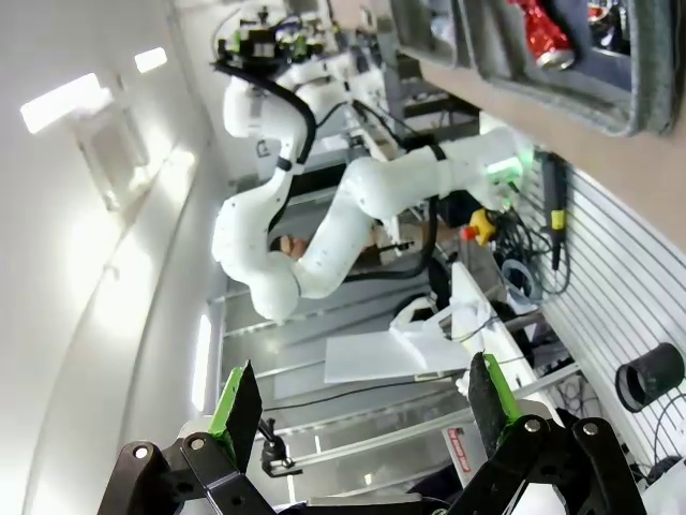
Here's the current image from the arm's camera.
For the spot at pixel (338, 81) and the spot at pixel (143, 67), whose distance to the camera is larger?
Between the spot at pixel (143, 67) and the spot at pixel (338, 81), the one that lies farther from the camera is the spot at pixel (143, 67).

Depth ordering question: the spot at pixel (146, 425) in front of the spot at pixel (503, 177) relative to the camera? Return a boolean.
false

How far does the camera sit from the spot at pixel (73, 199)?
As far as I can tell, the spot at pixel (73, 199) is 1.95 metres from the camera.

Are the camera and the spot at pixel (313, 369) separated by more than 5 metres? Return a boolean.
false

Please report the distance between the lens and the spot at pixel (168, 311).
As far as I can tell, the spot at pixel (168, 311) is 2.87 metres from the camera.

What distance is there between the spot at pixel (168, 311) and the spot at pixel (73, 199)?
The spot at pixel (168, 311) and the spot at pixel (73, 199) are 1.22 metres apart.

